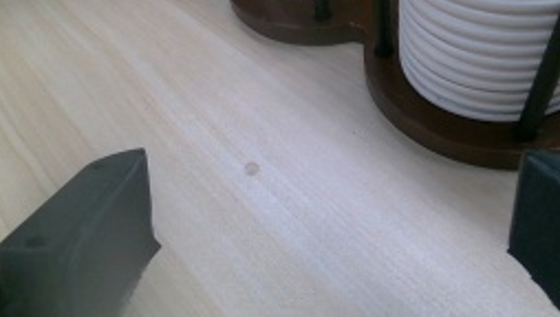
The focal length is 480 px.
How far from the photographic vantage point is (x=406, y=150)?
0.600ft

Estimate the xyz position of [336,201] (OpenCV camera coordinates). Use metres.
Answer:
(0.021, 0.016, 0.177)

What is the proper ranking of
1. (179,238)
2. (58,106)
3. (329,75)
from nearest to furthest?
(179,238), (329,75), (58,106)

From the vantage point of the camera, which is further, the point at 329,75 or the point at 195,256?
the point at 329,75

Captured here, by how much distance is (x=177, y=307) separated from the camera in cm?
16.5

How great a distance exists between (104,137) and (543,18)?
7.02 inches

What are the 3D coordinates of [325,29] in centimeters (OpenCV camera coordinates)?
(2.1, -5.9, 21.6)

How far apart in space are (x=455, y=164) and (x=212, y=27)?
0.464ft

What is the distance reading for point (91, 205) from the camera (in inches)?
3.02

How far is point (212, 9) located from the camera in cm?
25.7

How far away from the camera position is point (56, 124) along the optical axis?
0.229m

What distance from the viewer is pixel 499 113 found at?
0.163m

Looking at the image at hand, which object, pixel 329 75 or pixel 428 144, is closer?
pixel 428 144

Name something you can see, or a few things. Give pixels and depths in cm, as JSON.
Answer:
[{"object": "wooden holder", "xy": [483, 130], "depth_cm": 16.7}]

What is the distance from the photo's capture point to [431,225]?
6.46 inches

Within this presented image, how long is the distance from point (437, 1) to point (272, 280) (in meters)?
0.105

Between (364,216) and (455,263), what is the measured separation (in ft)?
0.110

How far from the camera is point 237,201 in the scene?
185 millimetres
